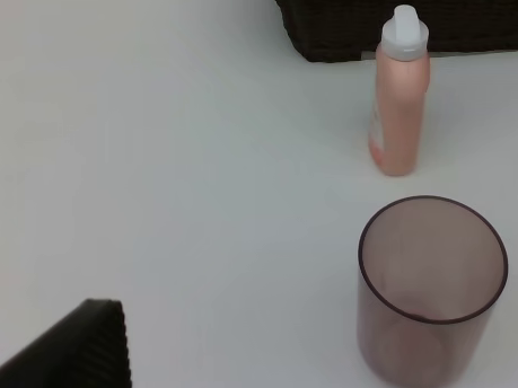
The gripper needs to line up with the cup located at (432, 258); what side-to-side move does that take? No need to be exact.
6 centimeters right
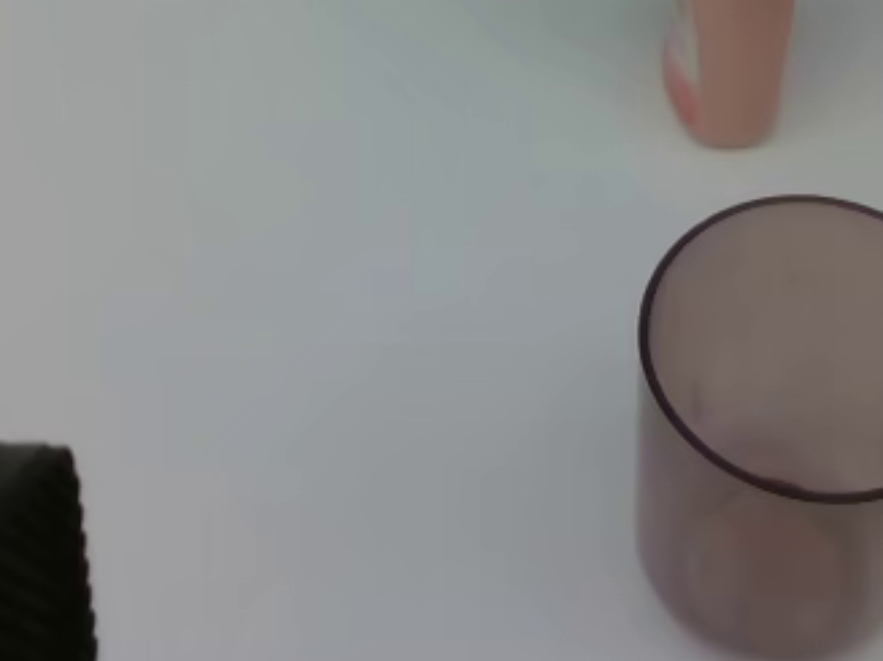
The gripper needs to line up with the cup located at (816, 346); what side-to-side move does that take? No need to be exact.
6 centimeters right
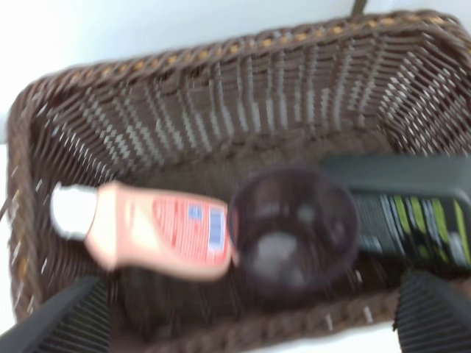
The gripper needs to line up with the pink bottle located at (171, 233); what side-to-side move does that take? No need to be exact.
4 centimeters left
